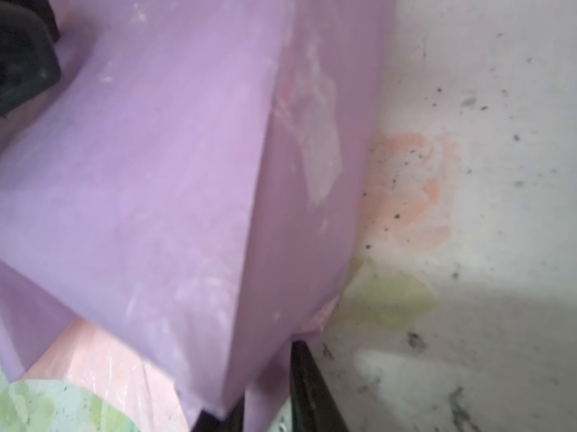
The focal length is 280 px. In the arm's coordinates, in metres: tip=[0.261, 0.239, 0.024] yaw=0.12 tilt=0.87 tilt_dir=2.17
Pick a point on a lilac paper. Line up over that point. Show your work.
Lilac paper: pixel (154, 202)
Going straight down, the gripper lands at: (284, 348)
Gap right in the picture: about 0.010 m, ignoring height (the point only appears left of the landing spot because of the viewpoint)
Gap up in the picture: about 0.035 m
Picture right, in the arm's axes = (cos(yaw), sin(yaw)) = (cos(0.12), sin(0.12)) = (0.993, 0.120)
Picture up, in the arm's axes = (-sin(yaw), cos(yaw)) = (-0.120, 0.993)
Move = gap right * picture right + gap up * picture up = 0.010 * (0.993, 0.120) + 0.035 * (-0.120, 0.993) = (0.006, 0.036) m
New position = tip + move = (0.261, 0.239) + (0.006, 0.036) = (0.267, 0.275) m
Length of the move = sqrt(0.006^2 + 0.036^2) = 0.036 m
Lined up to begin with (within 0.02 m)? 0.036 >= 0.02, so no
